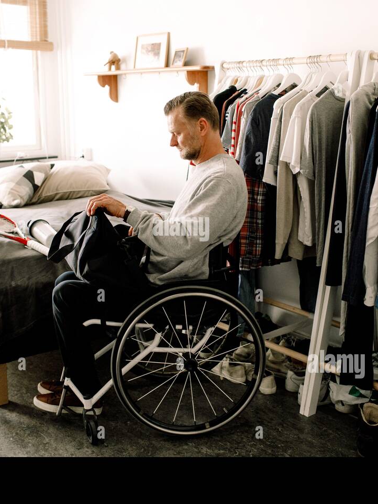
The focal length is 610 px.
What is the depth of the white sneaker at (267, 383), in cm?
273.8
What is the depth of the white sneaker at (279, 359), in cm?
290.2
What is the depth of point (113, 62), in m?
3.95
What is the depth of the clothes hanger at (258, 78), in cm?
277.3
